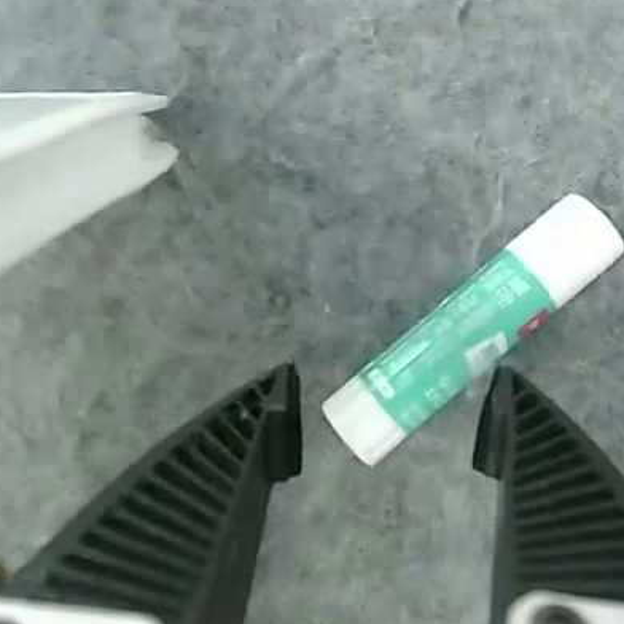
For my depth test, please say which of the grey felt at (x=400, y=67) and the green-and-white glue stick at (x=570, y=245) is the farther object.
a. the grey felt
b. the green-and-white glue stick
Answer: a
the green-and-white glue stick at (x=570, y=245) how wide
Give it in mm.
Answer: 18 mm
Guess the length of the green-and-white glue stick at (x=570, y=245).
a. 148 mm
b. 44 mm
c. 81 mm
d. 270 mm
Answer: c
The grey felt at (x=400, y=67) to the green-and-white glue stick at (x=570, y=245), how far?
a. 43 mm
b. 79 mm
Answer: b
